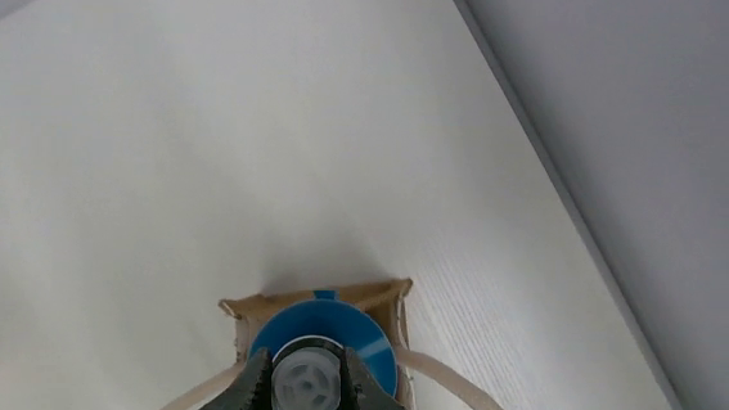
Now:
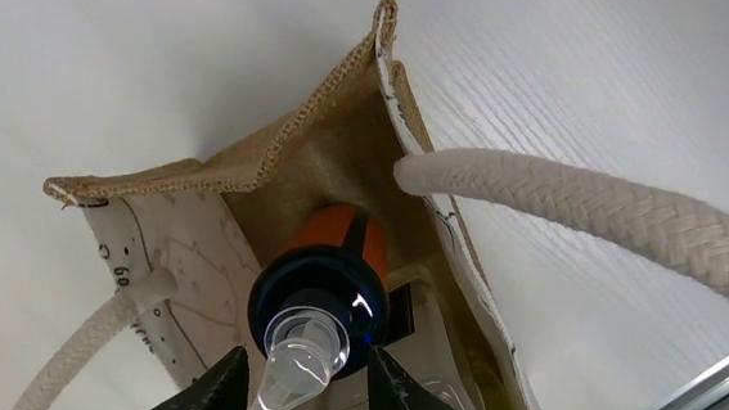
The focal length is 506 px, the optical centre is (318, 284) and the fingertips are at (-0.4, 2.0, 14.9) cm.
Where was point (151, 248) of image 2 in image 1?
[248, 345]
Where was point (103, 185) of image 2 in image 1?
[240, 307]
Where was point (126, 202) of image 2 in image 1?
[246, 318]
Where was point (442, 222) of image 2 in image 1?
[408, 380]
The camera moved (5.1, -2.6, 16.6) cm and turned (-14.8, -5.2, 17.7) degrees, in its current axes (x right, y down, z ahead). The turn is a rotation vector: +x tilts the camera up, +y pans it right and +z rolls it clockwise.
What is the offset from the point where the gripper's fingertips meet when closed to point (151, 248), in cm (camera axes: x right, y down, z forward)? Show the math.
Same point in image 1: (248, 345)
Lens distortion: small
With the camera's turn undone = (248, 345) rotated by (14.8, 5.2, -17.7) degrees = (296, 227)
Shift in x = 296 - 151 = 145 px
Pixels from centre = 296 - 318 = -22 px
Depth = (focal length · move right - pixels from centre · move ahead) / shift = (506 · 5.1 - (-22) · 16.6) / 145 = (2580.6 - (-365.2)) / 145 = 2945.8 / 145 = 20.3 cm
Right of the camera = (x - centre x) · depth / focal length = (151 - 318) · 20.3 / 506 = -6.7 cm
Down from the camera = (y - centre y) · depth / focal length = (248 - 284) · 20.3 / 506 = -1.4 cm
From the fingertips = (right, down, depth) - fingertips = (-6.7, -1.4, 20.3) - (-0.4, 2.0, 14.9) = (-6.3, -3.4, 5.4) cm
Would closing now pinch that exact spot? no
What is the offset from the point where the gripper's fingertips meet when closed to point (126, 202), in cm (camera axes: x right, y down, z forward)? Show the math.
Same point in image 1: (246, 318)
Lens distortion: small
With the camera's turn undone = (246, 318) rotated by (14.8, 5.2, -17.7) degrees = (285, 202)
Shift in x = 285 - 126 = 159 px
Pixels from centre = 285 - 318 = -33 px
Depth = (focal length · move right - pixels from centre · move ahead) / shift = (506 · 5.1 - (-33) · 16.6) / 159 = (2580.6 - (-547.8)) / 159 = 3128.4 / 159 = 19.7 cm
Right of the camera = (x - centre x) · depth / focal length = (126 - 318) · 19.7 / 506 = -7.5 cm
Down from the camera = (y - centre y) · depth / focal length = (202 - 284) · 19.7 / 506 = -3.2 cm
From the fingertips = (right, down, depth) - fingertips = (-7.5, -3.2, 19.7) - (-0.4, 2.0, 14.9) = (-7.1, -5.2, 4.8) cm
Would closing now pinch that exact spot? no
